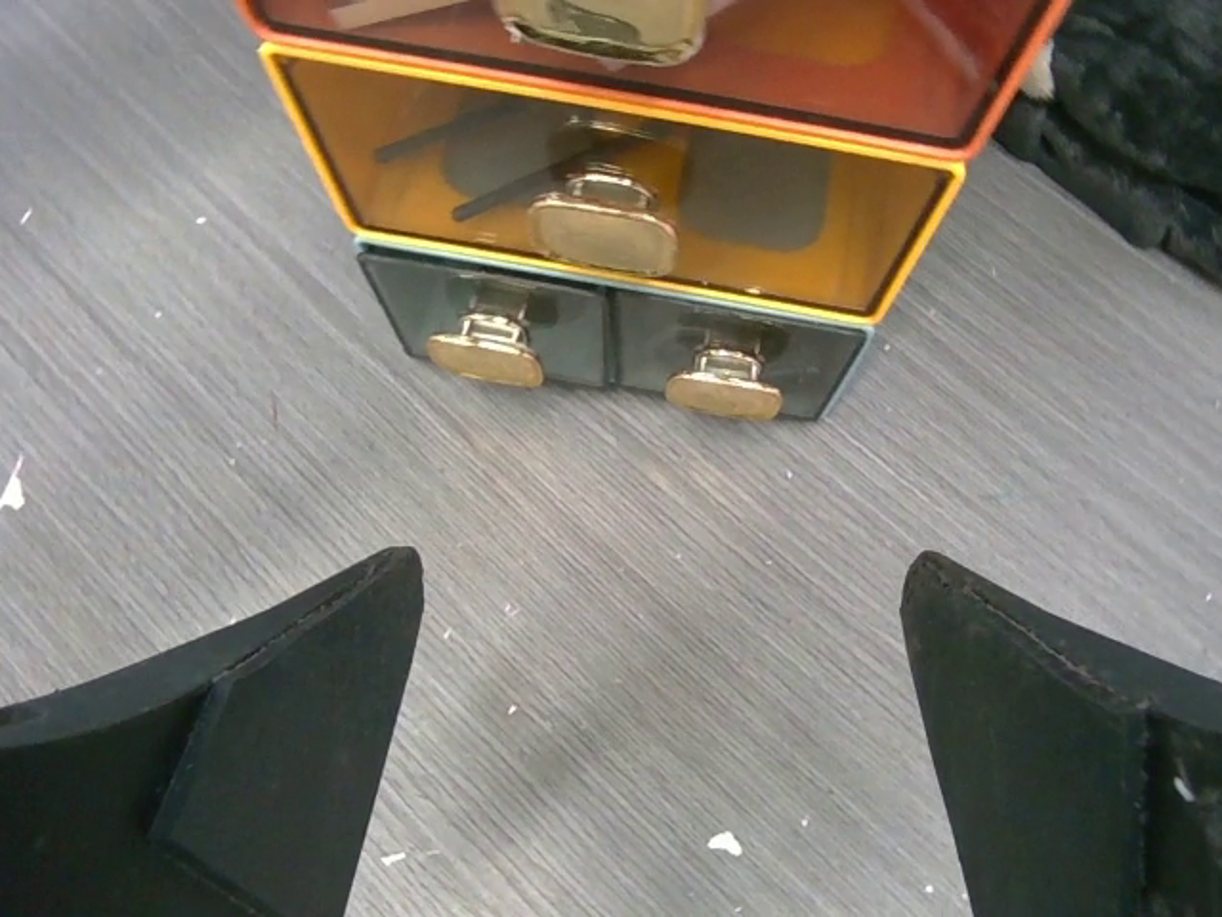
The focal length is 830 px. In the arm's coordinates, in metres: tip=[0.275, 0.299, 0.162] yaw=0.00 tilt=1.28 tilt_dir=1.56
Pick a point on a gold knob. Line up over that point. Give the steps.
Gold knob: pixel (718, 390)
Where the gripper would land: (635, 690)
Error right in the picture ≈ 0.025 m
Error up in the picture ≈ 0.090 m
Picture right, in the arm's axes = (cos(yaw), sin(yaw)) = (cos(0.00), sin(0.00)) = (1.000, 0.000)
Picture up, in the arm's axes = (-sin(yaw), cos(yaw)) = (0.000, 1.000)
Move = error right × picture right + error up × picture up = 0.025 × (1.000, 0.000) + 0.090 × (0.000, 1.000) = (0.025, 0.090) m
New position = tip + move = (0.275, 0.299) + (0.025, 0.090) = (0.300, 0.389) m
Length of the move = √(0.025² + 0.090²) = 0.093 m
Already lined up (within 0.02 m)? 0.093 ≥ 0.02, so no
